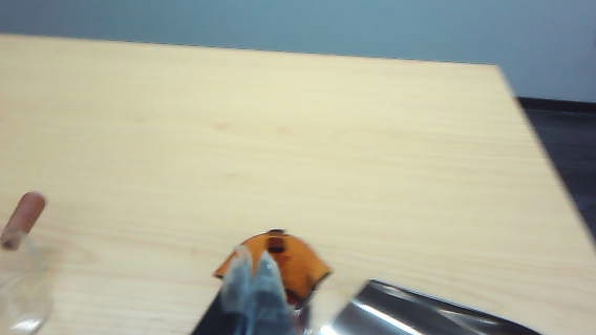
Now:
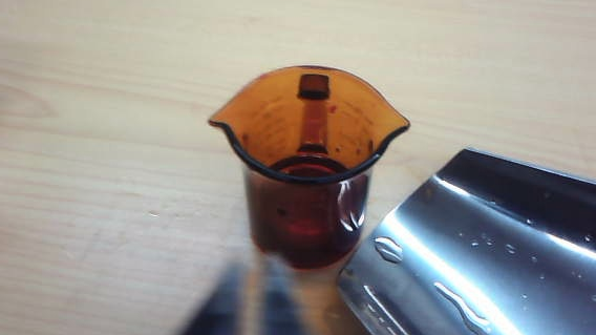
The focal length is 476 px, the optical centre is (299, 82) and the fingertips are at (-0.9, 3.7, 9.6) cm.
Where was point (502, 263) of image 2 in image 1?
out of view
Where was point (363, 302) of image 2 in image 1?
out of view
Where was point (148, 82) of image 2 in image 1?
[160, 232]
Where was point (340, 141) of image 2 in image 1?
[293, 281]
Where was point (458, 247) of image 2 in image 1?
out of view
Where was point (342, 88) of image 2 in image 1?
[292, 246]
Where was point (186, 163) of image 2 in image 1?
[192, 295]
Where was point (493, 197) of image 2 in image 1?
[389, 313]
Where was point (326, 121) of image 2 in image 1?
[284, 269]
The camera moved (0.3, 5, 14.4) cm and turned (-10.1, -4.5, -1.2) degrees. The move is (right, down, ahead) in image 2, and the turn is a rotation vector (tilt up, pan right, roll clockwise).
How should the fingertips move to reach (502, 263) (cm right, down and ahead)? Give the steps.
Match in image 1: out of view, so can't triangulate
Estimated depth: about 17.9 cm
Right of the camera: about 7.5 cm
Down from the camera: about 6.7 cm
Offset = (right, down, depth) - fingertips = (7.5, 6.7, 17.9) - (-0.9, 3.7, 9.6) = (8.4, 3.0, 8.3) cm
Would the fingertips close on that exact spot? no
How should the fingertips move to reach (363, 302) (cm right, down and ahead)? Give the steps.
Match in image 1: out of view, so can't triangulate
Estimated depth: about 17.3 cm
Right of the camera = (x - centre x) * depth / focal length = (363 - 299) * 17.3 / 476 = 2.3 cm
Down from the camera = (y - centre y) * depth / focal length = (302 - 82) * 17.3 / 476 = 8.0 cm
Offset = (right, down, depth) - fingertips = (2.3, 8.0, 17.3) - (-0.9, 3.7, 9.6) = (3.2, 4.3, 7.7) cm
Would the fingertips close on that exact spot? no
